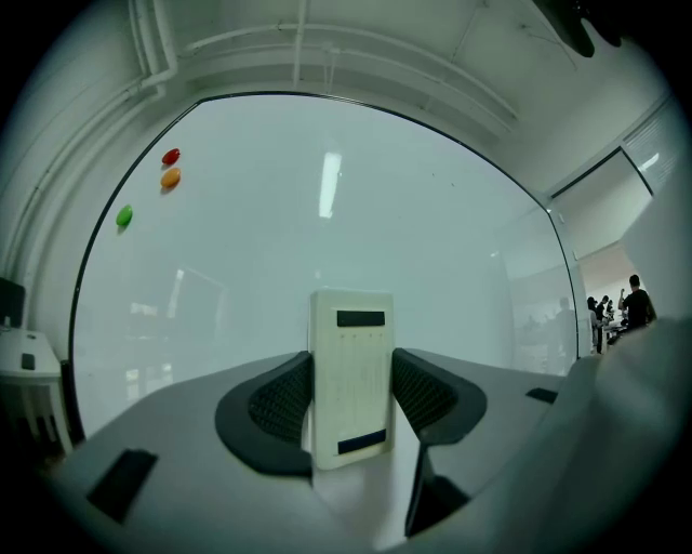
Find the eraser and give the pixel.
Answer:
[351,372]

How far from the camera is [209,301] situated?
4.57 inches

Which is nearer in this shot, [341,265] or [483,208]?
[341,265]

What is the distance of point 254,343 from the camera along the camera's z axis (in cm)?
11.6

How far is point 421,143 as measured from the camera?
0.824 feet

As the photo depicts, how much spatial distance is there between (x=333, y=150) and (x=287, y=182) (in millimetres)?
88

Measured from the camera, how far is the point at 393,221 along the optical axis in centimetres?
17.6

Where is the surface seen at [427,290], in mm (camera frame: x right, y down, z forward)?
(83, 15, 160)

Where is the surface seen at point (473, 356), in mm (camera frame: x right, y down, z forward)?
(144, 93, 149)

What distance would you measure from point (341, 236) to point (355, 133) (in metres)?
0.203

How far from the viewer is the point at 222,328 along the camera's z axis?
0.370ft

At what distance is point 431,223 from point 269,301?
20.2 centimetres

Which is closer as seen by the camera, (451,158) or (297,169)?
(297,169)

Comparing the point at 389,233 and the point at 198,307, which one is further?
the point at 389,233

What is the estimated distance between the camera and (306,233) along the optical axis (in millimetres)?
151

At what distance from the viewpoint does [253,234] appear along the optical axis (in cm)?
14.0

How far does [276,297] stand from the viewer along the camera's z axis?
0.130 meters

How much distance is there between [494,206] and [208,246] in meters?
0.459
